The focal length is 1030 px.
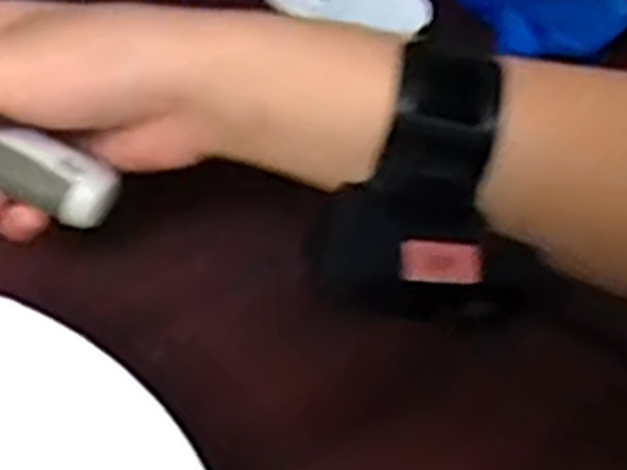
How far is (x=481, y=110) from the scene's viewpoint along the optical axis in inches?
12.83

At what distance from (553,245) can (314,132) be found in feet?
0.300

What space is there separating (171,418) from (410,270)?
0.085 metres

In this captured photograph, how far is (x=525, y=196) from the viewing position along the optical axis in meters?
0.342

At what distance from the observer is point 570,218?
0.342 meters

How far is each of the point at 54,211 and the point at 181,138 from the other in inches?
2.08

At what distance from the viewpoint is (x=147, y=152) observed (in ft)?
1.137

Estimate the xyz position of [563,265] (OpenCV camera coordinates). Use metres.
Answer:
(0.085, 0.010, 0.355)

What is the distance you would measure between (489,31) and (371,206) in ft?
0.892

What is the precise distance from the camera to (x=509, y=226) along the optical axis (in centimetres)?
34.9

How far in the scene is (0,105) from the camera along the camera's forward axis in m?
0.320

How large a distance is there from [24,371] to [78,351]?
0.017 meters

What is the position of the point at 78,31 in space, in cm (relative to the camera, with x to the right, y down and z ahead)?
(-7.4, -6.4, 31.8)

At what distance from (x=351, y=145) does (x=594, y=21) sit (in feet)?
0.928

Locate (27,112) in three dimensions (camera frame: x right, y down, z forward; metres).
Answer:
(-0.090, -0.039, 0.322)

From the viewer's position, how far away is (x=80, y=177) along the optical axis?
1.143 feet

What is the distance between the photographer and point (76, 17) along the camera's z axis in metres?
0.323

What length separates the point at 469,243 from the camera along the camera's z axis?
0.321m
